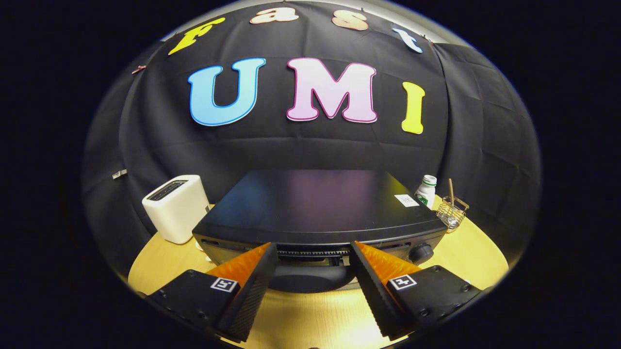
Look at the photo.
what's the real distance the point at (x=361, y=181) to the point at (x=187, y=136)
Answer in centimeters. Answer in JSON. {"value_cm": 63.7}
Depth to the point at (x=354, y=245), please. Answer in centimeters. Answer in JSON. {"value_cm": 13.3}
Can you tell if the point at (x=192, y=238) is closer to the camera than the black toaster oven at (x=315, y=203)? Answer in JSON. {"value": false}
